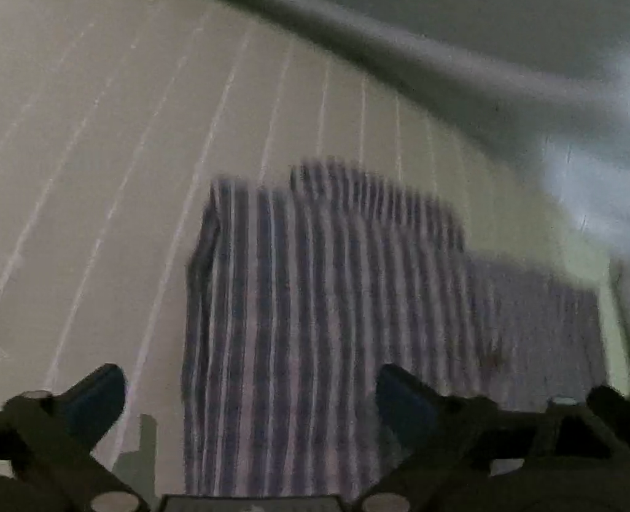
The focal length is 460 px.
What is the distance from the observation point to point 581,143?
0.392m

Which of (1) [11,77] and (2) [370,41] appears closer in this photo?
(1) [11,77]

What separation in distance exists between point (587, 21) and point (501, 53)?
0.279 ft

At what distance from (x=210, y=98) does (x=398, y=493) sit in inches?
11.50

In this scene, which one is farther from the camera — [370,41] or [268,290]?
[370,41]

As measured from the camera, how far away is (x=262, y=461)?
0.189 metres

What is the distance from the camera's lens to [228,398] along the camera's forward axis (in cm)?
20.0

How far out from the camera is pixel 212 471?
18.1 centimetres

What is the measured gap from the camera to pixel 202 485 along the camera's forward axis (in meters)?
0.177

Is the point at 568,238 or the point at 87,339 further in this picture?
the point at 568,238

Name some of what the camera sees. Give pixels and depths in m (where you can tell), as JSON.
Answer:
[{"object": "pale green gridded mat", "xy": [6, 185], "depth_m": 0.202}, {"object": "folded blue-and-white striped garment", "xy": [331, 308]}]

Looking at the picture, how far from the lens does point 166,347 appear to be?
0.213 metres

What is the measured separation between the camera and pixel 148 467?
0.183 meters

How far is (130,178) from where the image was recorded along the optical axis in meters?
0.244

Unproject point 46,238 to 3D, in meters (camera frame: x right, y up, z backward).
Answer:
(-0.134, 0.010, -0.204)

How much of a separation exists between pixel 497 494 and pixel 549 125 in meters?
0.412

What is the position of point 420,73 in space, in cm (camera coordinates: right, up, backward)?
(9.7, 16.0, -37.8)

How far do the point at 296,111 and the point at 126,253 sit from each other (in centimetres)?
18.1
